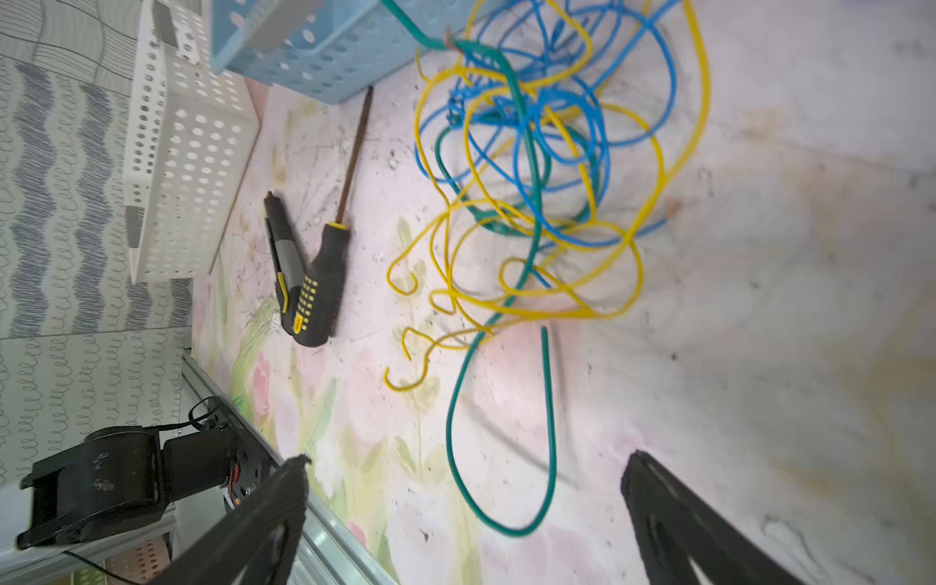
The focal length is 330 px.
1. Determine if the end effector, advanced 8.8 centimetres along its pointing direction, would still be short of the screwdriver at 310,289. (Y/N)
Y
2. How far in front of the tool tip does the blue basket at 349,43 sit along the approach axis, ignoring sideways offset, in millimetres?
164 millimetres
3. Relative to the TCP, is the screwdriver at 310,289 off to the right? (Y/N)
N
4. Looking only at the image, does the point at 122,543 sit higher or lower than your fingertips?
lower
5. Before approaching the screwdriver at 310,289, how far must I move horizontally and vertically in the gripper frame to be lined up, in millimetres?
left 118 millimetres, down 24 millimetres
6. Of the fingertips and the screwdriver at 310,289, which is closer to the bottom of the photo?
the fingertips
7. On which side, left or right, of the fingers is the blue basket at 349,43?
left
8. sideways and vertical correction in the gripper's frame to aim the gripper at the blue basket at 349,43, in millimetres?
left 68 millimetres, up 120 millimetres
